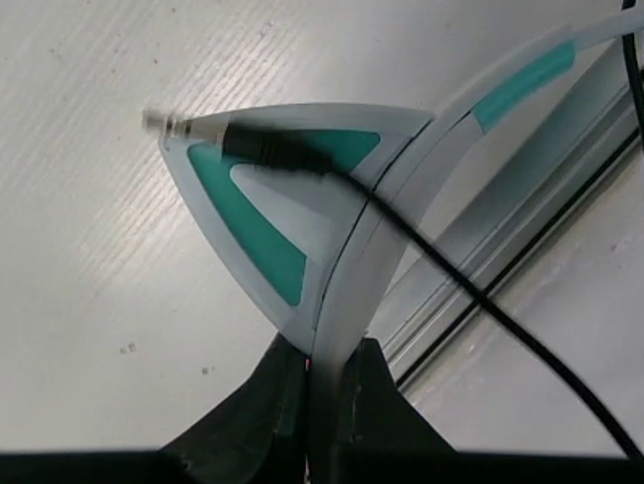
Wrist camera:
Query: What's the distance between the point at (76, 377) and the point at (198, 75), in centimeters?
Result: roughly 16.6 centimeters
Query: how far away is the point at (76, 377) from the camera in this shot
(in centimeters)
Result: roughly 33.0 centimeters
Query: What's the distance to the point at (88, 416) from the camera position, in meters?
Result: roughly 0.337 meters
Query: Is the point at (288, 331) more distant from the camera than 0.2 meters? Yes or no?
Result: no
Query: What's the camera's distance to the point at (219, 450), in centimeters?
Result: roughly 8.0 centimeters
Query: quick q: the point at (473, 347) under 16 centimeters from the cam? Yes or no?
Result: no
